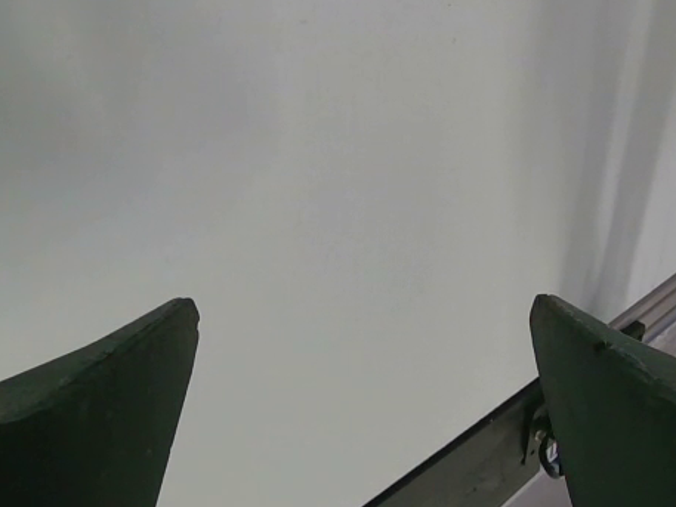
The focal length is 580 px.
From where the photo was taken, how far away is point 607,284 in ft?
1.66

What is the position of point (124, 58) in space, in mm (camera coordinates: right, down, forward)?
(-69, -63, 188)

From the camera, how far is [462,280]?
0.36m

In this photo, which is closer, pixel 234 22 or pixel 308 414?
pixel 234 22

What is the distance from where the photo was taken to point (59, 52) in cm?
17.6

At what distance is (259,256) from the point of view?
0.25 metres

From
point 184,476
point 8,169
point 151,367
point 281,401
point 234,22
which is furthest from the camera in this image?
point 281,401

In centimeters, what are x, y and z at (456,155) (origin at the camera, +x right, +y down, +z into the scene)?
(6.5, -5.3, 31.1)

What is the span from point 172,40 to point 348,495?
286mm

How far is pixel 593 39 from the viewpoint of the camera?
356 millimetres

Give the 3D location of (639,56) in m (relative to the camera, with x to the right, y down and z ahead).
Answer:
(0.219, -0.143, 0.402)

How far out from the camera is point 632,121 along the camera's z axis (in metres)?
0.43

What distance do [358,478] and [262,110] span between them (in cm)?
24.3

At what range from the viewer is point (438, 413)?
1.300 feet

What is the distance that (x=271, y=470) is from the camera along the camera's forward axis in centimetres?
30.8

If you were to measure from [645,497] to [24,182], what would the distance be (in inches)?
7.24

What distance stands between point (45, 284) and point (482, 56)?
0.753ft

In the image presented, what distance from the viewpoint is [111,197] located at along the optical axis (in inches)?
7.96

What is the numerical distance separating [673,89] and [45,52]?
46.9 cm

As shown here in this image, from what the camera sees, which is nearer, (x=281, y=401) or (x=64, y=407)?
(x=64, y=407)

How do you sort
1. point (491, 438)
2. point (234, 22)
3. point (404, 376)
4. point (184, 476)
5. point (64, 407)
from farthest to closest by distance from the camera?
point (491, 438), point (404, 376), point (184, 476), point (234, 22), point (64, 407)

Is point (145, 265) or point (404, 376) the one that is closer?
point (145, 265)

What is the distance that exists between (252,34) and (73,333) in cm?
12.6
